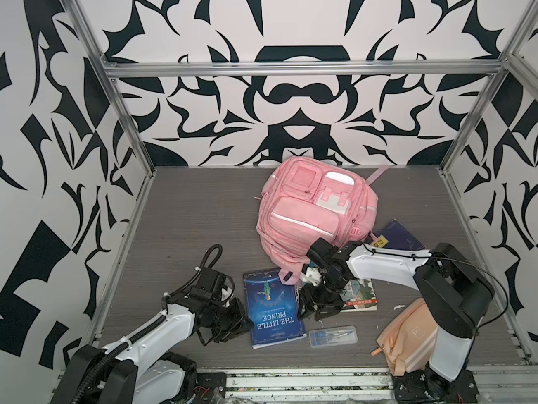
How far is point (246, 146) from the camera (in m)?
1.21
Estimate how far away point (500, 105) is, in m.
1.01
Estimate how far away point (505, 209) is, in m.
0.96
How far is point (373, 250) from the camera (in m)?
0.63
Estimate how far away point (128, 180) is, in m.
1.13
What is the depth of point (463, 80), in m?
1.00
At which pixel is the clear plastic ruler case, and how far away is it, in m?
(330, 335), 0.826 m
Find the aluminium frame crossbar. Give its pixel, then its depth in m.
(109, 69), 0.951 m
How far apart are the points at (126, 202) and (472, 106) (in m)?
1.28
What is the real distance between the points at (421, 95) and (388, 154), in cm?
27.1
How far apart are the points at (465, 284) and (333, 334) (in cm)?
41.7
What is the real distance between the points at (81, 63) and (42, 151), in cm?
32.5
